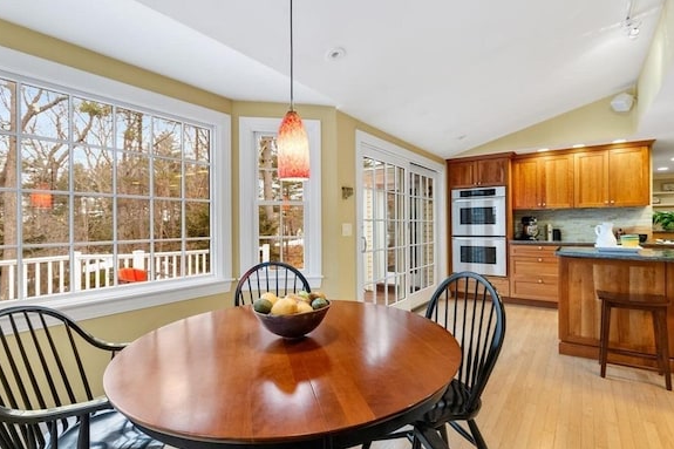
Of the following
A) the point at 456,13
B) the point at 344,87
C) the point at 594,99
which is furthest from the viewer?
the point at 594,99

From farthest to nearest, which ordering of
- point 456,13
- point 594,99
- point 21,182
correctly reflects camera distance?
point 594,99
point 456,13
point 21,182

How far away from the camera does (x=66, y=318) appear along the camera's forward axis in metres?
1.45

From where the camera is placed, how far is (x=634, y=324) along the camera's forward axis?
307 cm

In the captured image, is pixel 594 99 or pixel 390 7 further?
pixel 594 99

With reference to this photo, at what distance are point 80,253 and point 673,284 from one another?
446 cm

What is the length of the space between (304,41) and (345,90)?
748 millimetres

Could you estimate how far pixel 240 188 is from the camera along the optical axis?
3.04m

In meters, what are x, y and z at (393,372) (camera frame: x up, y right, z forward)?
(-0.45, 0.17, 1.08)

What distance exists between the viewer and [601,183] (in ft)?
16.6

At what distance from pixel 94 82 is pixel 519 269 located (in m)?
5.46

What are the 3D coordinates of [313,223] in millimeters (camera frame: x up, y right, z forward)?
(9, -215, 3216)

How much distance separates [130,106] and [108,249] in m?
1.01

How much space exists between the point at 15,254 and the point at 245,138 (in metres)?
1.76

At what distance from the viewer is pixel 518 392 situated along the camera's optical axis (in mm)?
2621

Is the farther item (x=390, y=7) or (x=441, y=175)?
(x=441, y=175)

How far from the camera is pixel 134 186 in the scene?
8.35ft

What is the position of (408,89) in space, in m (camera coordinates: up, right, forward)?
(1.24, 0.65, 3.30)

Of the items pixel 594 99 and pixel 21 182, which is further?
pixel 594 99

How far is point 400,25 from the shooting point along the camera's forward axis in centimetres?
238

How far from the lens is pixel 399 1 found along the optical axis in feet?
7.16

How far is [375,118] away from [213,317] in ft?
8.91

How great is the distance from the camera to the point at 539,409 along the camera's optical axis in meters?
2.36
